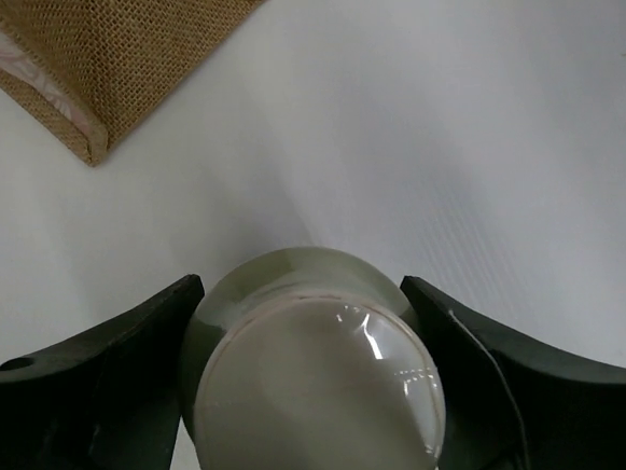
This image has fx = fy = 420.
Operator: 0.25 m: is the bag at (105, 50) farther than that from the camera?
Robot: no
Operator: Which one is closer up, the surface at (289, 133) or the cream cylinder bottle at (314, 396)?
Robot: the cream cylinder bottle at (314, 396)
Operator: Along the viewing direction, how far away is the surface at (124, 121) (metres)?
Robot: approx. 0.220 m
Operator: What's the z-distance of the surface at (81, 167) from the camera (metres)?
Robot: approx. 0.228 m
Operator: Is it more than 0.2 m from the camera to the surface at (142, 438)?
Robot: no
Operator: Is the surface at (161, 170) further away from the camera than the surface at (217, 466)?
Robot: yes
